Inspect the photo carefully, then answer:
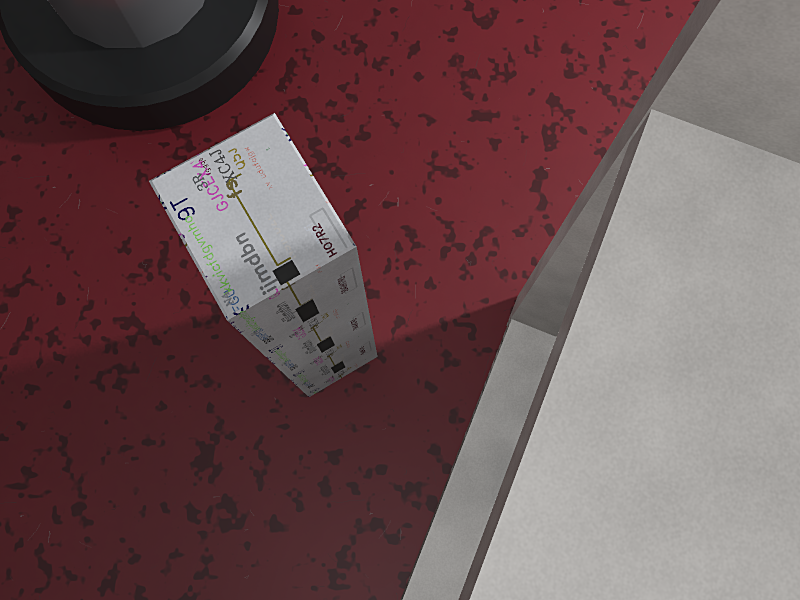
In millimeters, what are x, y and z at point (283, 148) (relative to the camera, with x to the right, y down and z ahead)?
(-32, -42, 218)

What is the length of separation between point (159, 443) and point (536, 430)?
0.28 m

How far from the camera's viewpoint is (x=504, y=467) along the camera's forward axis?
0.37 metres

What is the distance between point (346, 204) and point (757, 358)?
284mm

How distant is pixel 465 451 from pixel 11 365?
231mm

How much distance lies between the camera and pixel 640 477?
152 mm

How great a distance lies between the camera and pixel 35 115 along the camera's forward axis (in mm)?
428

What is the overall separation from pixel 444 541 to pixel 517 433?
0.197 feet

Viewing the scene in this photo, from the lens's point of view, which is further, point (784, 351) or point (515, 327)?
point (515, 327)

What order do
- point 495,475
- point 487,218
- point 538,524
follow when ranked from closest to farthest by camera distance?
point 538,524 < point 495,475 < point 487,218

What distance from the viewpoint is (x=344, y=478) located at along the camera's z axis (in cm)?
38.4

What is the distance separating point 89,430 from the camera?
389 millimetres

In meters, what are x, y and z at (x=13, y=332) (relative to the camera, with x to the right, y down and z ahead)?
(-0.196, 0.017, 0.401)

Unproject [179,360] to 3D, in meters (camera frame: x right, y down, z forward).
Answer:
(-0.111, 0.030, 0.397)

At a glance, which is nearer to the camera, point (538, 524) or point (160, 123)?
point (538, 524)

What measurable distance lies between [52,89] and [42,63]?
0.01m

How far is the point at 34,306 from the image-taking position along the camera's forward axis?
404 mm

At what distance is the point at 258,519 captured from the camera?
380mm

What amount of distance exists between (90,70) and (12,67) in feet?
0.23

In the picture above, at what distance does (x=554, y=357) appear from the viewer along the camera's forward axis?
165 mm

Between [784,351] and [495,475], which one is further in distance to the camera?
[495,475]

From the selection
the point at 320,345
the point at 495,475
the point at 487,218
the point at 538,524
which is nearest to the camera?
the point at 538,524

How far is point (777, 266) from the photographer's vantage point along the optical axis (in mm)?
161
